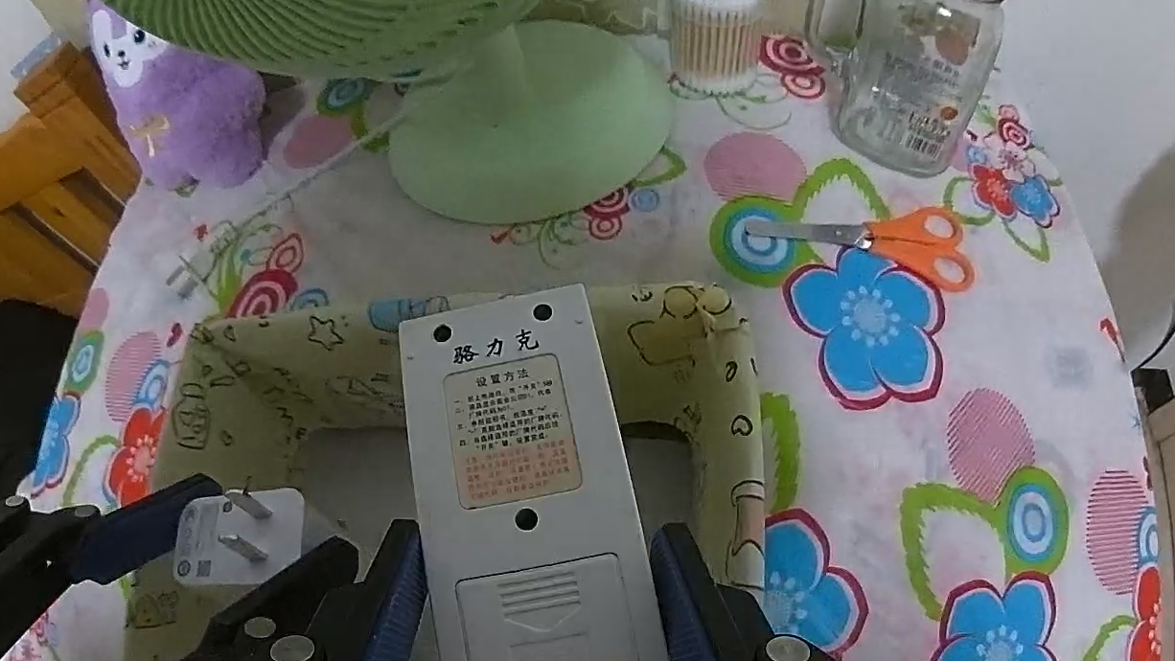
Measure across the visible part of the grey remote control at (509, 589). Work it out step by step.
True size ≈ 4.3 cm
Endpoints: (432, 607), (649, 558)
Size in the image = √((649 − 432)² + (607 − 558)²) = 222 px
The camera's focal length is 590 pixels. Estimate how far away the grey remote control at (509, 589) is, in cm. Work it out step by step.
Distance = focal length × true size / size in the image = 590 × 4.3 / 222 = 11.4 cm
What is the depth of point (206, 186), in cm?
38.7
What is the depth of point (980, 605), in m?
0.19
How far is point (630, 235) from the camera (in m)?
0.29
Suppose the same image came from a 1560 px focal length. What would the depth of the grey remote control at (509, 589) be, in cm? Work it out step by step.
Distance = focal length × true size / size in the image = 1560 × 4.3 / 222 = 30.2 cm
